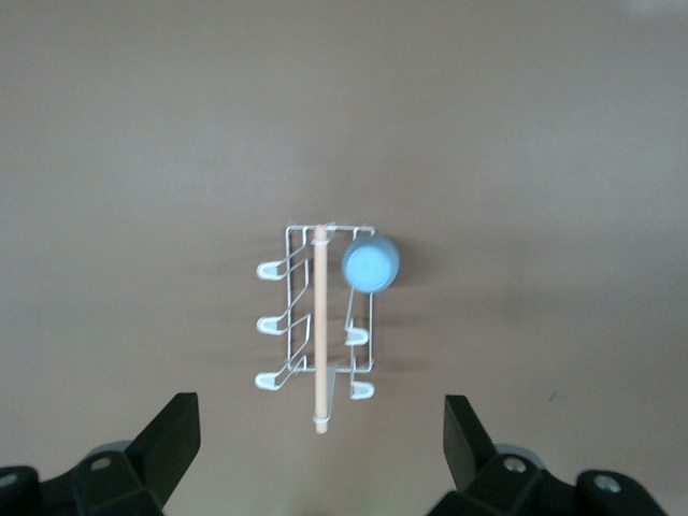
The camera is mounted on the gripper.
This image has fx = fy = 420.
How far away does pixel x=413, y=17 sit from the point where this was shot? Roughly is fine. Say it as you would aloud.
Fifty-nine centimetres
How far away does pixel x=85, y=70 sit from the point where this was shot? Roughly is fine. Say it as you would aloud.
Sixty-one centimetres
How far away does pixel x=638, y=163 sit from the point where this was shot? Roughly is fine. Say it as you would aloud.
Sixty-one centimetres
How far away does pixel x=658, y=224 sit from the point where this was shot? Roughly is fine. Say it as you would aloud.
Sixty-two centimetres
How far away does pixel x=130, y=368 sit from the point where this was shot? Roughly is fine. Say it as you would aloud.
Sixty-eight centimetres
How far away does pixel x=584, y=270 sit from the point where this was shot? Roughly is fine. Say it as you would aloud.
Sixty-three centimetres
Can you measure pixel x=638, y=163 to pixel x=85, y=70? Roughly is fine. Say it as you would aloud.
Eighty-three centimetres
